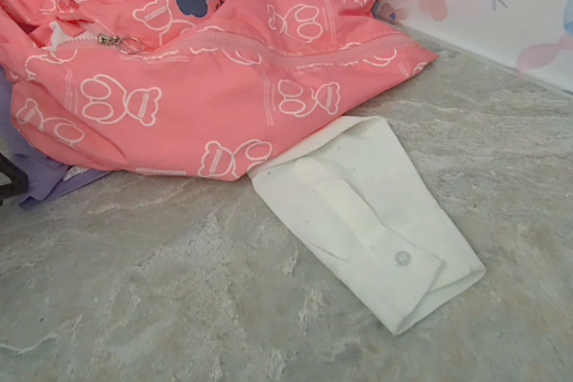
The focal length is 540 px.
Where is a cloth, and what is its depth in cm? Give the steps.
Location: (345, 191)
Edge pixels: (309, 138), (427, 314)
Apparent span = √((427 - 309)² + (314 - 138)²) = 212 px
True span ≈ 17.4 cm
Depth = focal length × true span / apparent span = 540 × 17.4 / 212 = 44.3 cm
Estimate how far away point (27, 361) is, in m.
0.369
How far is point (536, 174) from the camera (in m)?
0.478
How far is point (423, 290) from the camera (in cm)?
39.0
